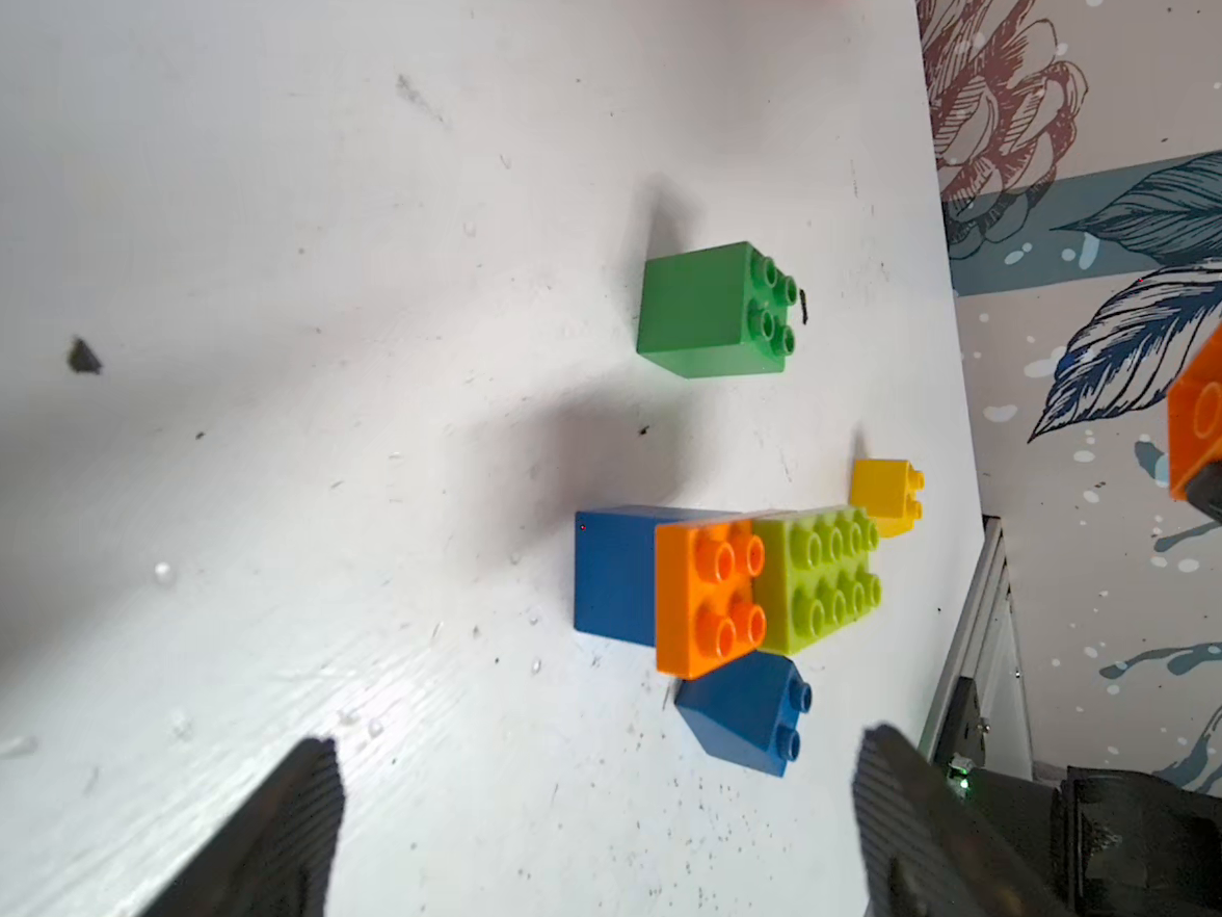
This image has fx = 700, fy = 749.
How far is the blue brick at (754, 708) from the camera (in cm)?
23.3
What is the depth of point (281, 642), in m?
0.135
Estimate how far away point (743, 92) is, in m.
0.309
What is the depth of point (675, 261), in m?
0.232
